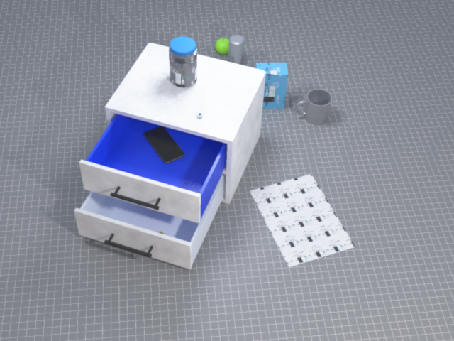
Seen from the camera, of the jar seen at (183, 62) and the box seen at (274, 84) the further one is the box.
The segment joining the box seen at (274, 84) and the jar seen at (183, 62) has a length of 0.44 meters.
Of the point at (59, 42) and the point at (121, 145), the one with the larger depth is the point at (59, 42).
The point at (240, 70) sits 2.09 meters from the camera.
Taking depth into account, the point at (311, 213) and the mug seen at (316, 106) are 0.39 meters apart.
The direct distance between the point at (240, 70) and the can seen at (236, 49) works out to 0.35 meters.
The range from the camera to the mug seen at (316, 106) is 2.27 meters.
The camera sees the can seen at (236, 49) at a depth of 2.42 meters.
